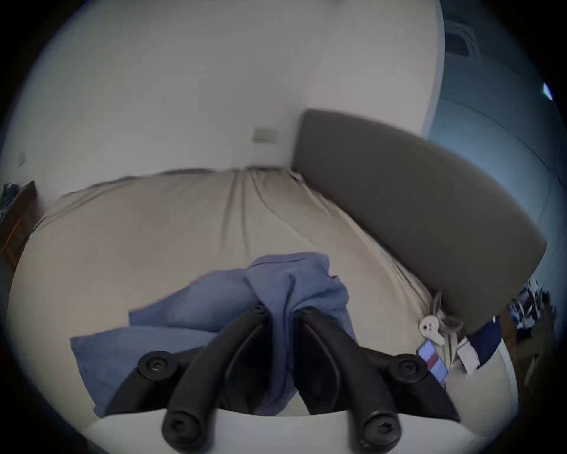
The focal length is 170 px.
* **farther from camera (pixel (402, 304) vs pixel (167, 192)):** Pixel (167, 192).
